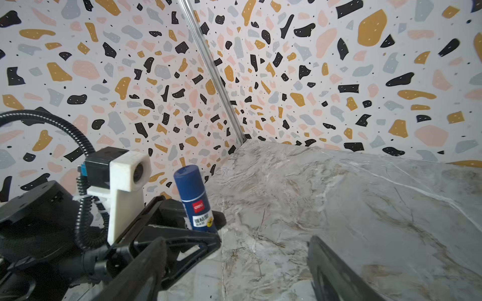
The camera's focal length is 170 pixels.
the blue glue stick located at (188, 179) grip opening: 0.023 meters
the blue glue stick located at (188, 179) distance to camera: 0.160 meters
